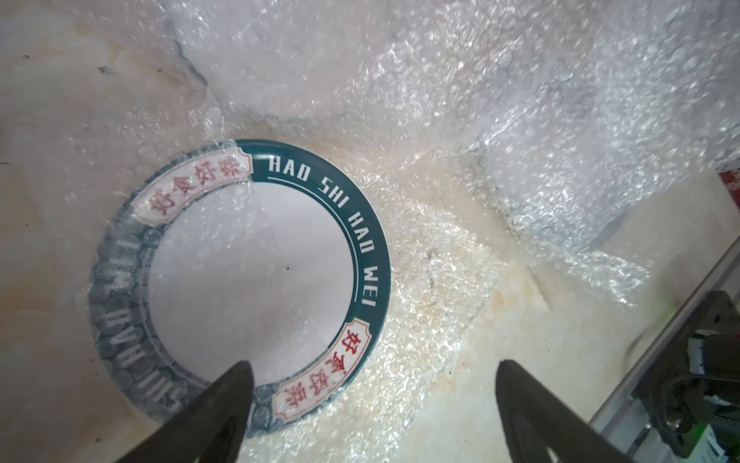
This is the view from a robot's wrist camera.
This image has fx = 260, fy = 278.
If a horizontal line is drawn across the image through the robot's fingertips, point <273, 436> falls below it.
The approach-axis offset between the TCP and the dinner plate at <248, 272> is 3.7 inches.
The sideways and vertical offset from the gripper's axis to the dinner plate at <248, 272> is 3.6 inches left and 1.0 inches down.
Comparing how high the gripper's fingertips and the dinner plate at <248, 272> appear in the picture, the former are lower.
